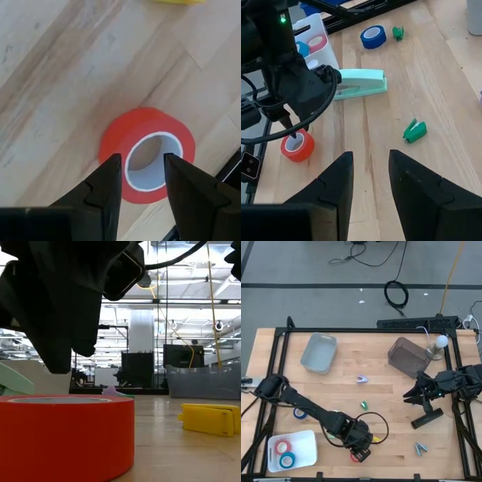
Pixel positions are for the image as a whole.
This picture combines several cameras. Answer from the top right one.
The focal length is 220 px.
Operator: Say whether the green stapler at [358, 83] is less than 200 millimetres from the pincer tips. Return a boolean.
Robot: false
